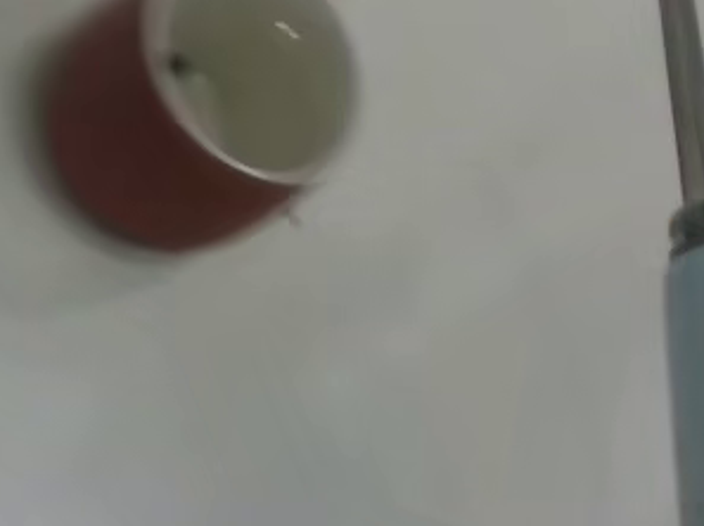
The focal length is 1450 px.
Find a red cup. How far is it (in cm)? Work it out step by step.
Location: (200, 98)
Edges: (46, 123), (353, 76)
Span in the image = √((353 − 46)² + (123 − 76)²) = 311 px
Actual span ≈ 10.3 cm
Distance = focal length × actual span / span in the image = 1450 × 10.3 / 311 = 48.0 cm
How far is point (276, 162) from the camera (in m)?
0.451
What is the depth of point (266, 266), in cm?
54.2
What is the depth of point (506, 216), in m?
0.607
